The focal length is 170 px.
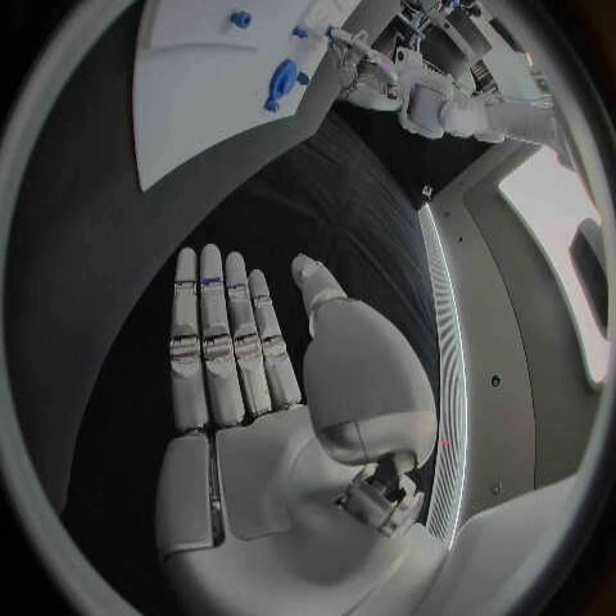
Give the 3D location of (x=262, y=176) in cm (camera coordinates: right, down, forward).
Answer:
(-23.1, -59.5, 85.4)

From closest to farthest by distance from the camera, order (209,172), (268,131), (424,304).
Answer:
(209,172)
(268,131)
(424,304)

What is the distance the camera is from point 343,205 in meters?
1.16

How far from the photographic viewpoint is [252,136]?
10.07 inches

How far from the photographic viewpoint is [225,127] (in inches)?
6.71

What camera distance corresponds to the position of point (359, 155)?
176.2cm

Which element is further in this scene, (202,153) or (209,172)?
(209,172)

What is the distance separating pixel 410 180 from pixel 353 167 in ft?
5.36

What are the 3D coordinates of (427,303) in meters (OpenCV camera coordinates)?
(1.256, -0.035, 1.472)

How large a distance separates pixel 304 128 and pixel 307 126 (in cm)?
1.4

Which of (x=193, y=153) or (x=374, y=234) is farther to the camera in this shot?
(x=374, y=234)

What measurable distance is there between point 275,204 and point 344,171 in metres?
0.94

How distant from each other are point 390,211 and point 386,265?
0.79 metres

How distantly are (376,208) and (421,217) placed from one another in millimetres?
1693

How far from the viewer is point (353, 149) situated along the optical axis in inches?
68.19

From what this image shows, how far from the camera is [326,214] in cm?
102.0

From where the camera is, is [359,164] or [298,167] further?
[359,164]

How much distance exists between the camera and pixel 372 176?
1.73m

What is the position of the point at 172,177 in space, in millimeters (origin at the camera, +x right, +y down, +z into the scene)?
(-158, -126, 151)

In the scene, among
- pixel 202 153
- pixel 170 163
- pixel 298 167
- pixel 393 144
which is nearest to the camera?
pixel 170 163

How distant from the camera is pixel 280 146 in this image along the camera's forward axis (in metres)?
0.41

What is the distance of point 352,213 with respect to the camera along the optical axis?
1.18m

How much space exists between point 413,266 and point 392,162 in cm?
175.4
